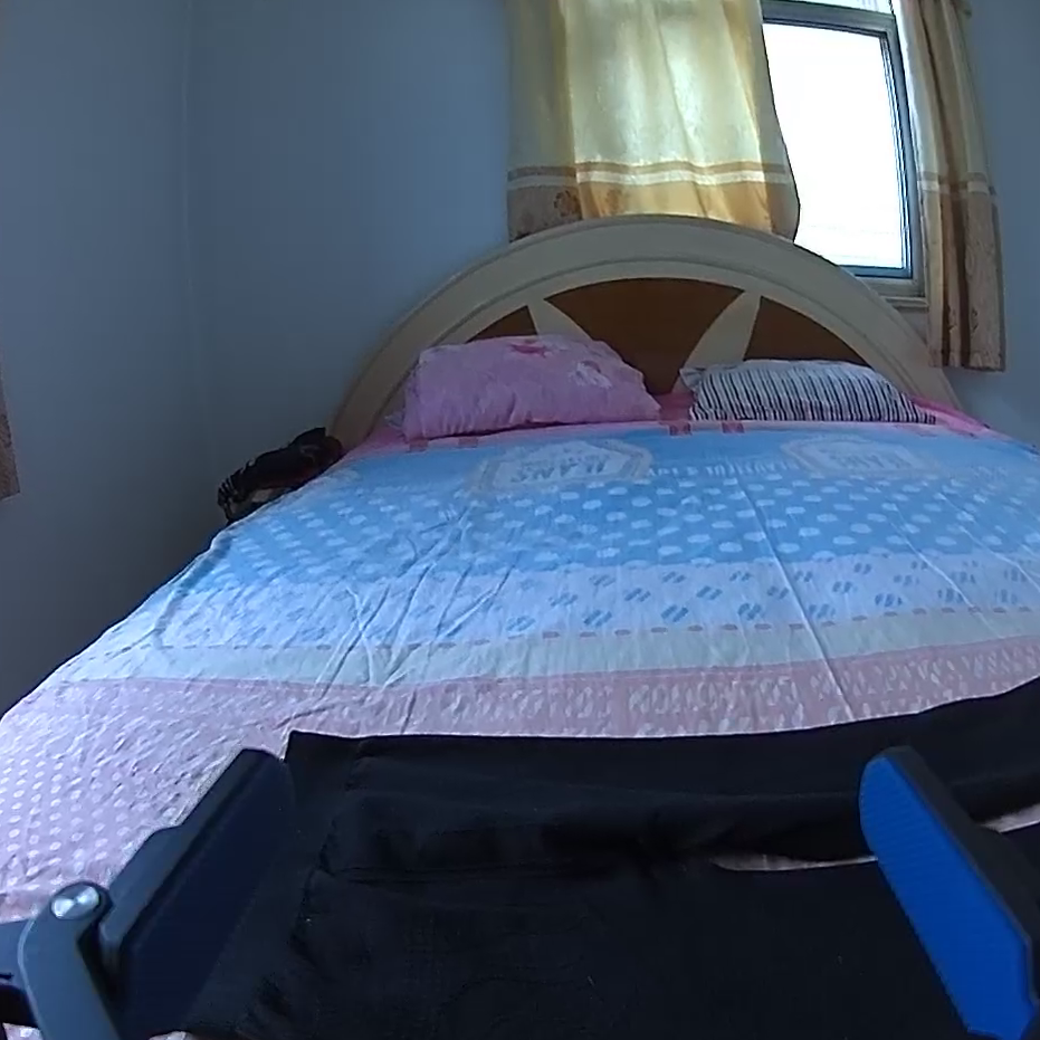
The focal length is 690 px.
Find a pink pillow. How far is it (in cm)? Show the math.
Pixel: (495, 383)
Opposite edges: (405, 392), (640, 373)
Span in pixels = √((640 - 405)² + (392 - 373)²) = 236 px
Physical span ≈ 57.6 cm
Distance from the camera = focal length · physical span / span in pixels = 690 · 57.6 / 236 = 168.4 cm
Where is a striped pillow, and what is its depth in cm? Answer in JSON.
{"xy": [750, 389], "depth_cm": 165.5}
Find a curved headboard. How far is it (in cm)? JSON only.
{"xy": [676, 293], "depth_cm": 186.1}
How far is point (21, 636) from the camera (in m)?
1.164
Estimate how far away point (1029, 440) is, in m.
1.980
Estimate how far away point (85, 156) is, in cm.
125.1
